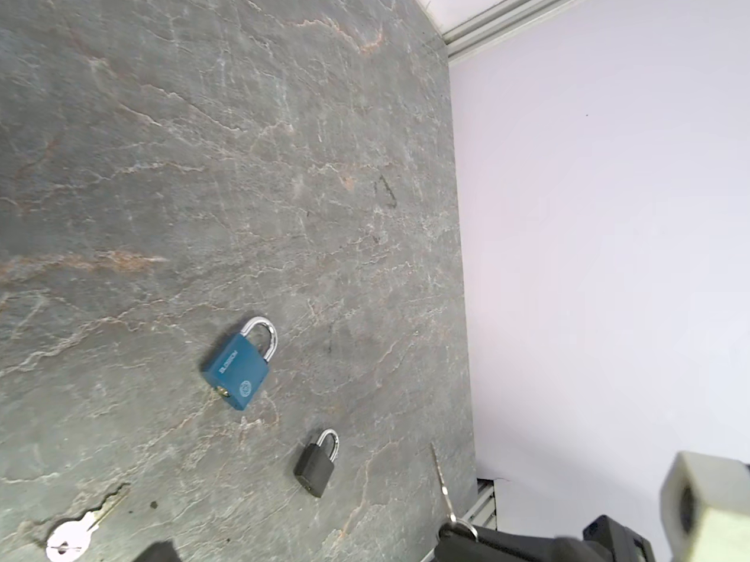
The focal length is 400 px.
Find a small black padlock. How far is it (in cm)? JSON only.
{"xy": [316, 465], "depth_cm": 32.6}
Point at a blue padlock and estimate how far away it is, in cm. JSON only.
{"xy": [237, 369], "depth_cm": 26.5}
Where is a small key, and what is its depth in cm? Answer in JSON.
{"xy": [71, 537], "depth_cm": 19.6}
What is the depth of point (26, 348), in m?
0.187
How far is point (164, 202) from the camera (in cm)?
24.6
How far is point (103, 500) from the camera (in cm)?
20.8
